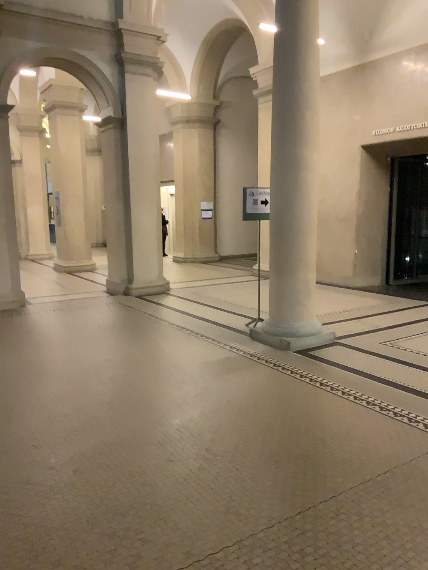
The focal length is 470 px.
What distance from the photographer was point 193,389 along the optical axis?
401cm

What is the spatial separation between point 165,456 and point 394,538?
53.4 inches

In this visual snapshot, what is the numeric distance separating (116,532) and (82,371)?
2294mm

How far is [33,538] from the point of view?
223 cm

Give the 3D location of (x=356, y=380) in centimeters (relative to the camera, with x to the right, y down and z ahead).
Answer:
(127, 90, 418)

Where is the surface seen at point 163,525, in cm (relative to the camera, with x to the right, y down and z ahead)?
(-24, 120, 231)

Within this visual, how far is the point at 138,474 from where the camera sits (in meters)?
2.73

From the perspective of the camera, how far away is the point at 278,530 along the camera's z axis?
227cm

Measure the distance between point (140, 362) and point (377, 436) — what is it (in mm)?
2355

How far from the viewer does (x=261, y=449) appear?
2996 millimetres

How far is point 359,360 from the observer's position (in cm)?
470

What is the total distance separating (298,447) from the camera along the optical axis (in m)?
3.02

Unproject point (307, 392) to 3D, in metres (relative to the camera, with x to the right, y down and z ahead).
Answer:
(0.79, 0.94, 3.94)

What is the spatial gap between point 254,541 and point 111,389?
2106 millimetres

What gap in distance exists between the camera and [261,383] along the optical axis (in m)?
4.16

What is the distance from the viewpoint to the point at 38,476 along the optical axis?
273cm
